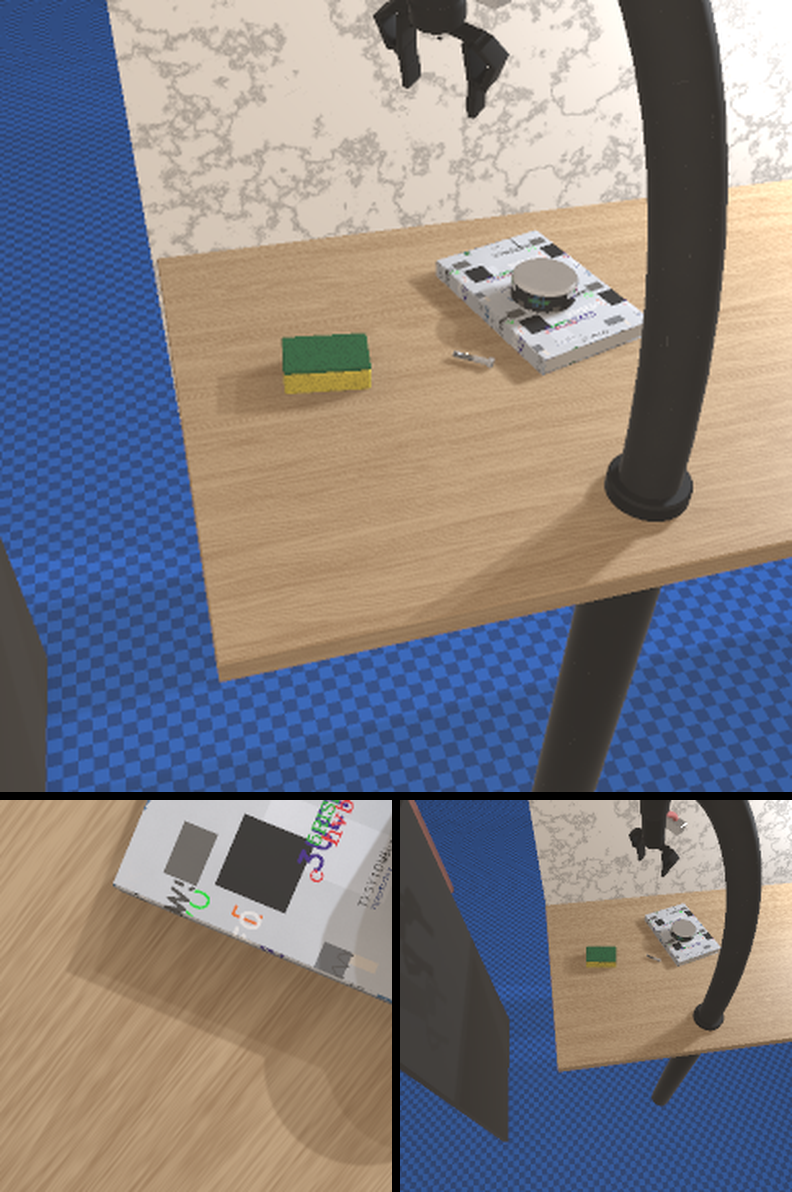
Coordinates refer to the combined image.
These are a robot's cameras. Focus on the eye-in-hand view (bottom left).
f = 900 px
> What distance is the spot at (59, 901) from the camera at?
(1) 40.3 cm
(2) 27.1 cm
1
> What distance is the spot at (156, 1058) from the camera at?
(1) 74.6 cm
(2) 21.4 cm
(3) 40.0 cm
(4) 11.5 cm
3
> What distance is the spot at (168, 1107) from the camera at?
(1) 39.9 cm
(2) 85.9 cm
1
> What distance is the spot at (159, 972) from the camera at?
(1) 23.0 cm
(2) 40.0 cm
2
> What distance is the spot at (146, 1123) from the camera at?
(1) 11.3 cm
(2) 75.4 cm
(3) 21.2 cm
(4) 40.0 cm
4
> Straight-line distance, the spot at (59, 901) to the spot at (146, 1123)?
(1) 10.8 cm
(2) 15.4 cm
1
